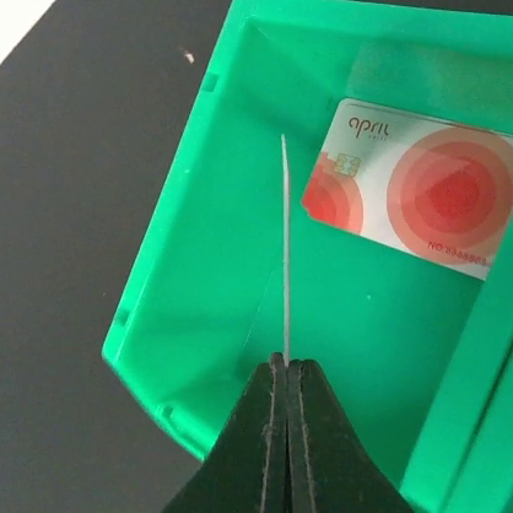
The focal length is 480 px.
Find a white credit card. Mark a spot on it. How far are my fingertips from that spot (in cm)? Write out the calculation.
Where the fingertips would meet: at (286, 387), depth ≈ 9.6 cm
White credit card: at (428, 187), depth ≈ 19.5 cm
Ahead = object depth - fingertip depth = 19.5 - 9.6 = 9.9 cm
Right of the fingertips ≈ 6.1 cm
Down from the fingertips ≈ -4.7 cm
Straight-line distance = √(ahead² + right² + down²) = √(9.9² + 6.1² + (-4.7)²) = 12.5 cm
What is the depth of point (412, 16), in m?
0.137
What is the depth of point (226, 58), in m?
0.170
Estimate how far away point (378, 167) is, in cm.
20.8
